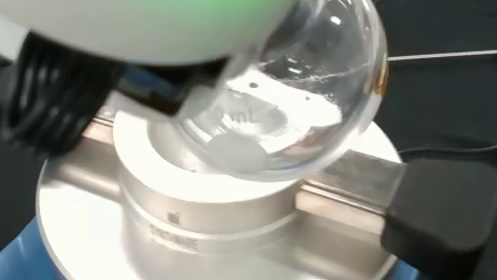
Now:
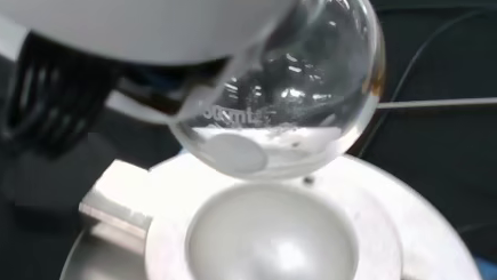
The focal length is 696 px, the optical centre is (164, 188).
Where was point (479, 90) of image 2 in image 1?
[414, 47]
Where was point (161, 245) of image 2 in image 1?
[128, 126]
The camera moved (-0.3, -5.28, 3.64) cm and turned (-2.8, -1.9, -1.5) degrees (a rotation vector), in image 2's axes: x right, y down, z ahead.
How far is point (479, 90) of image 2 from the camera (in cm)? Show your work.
Match in image 1: (414, 47)
Lens distortion: small
Without the rotation = (414, 47) rotated by (2.8, 1.9, 1.5) degrees = (447, 16)
Disparity in y = 16 − 90 = -74 px
Pixels from centre = 16 − 188 = -172 px
Depth = (focal length × move down − pixels from centre × move ahead) ÷ disparity = (696 × (-5.28) − (-172) × 3.64) ÷ (-74) = (-3674.88 − (-626.08)) ÷ (-74) = -3048.8 ÷ (-74) = 41.2 cm
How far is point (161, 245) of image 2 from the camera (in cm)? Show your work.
Match in image 1: (128, 126)
Lens distortion: small
Without the rotation = (128, 126) rotated by (2.8, 1.9, 1.5) degrees = (153, 91)
Disparity in y = 91 − 245 = -154 px
Pixels from centre = 91 − 188 = -97 px
Depth = (focal length × move down − pixels from centre × move ahead) ÷ disparity = (696 × (-5.28) − (-97) × 3.64) ÷ (-154) = (-3674.88 − (-353.08)) ÷ (-154) = -3321.8 ÷ (-154) = 21.6 cm
